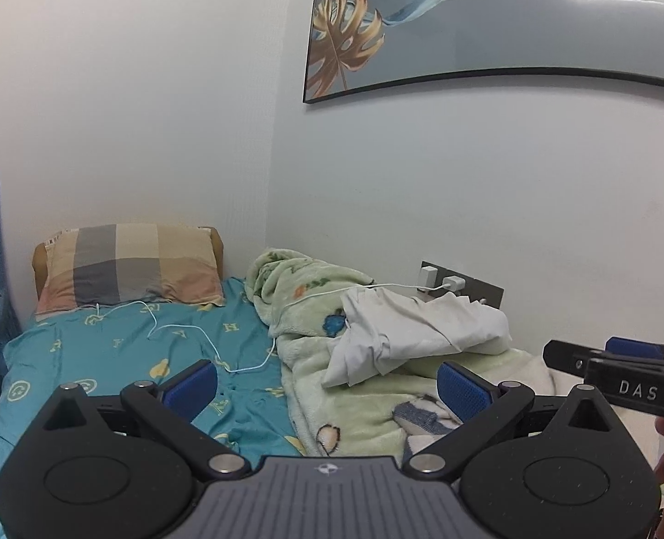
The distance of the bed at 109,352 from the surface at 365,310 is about 0.678m.
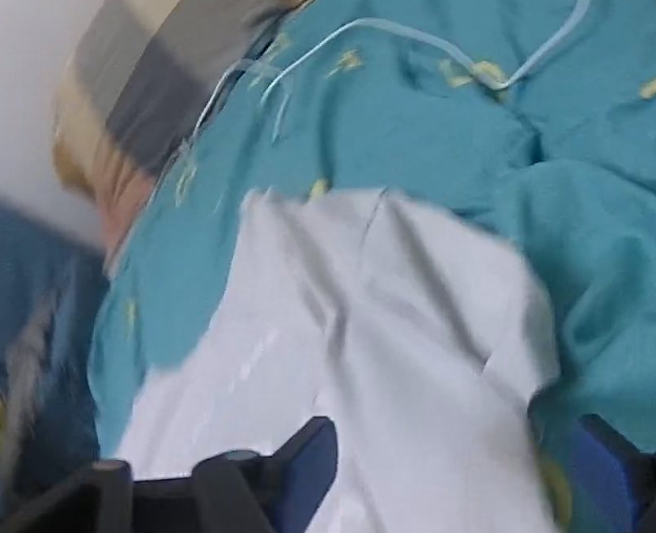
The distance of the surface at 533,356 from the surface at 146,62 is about 0.848m.
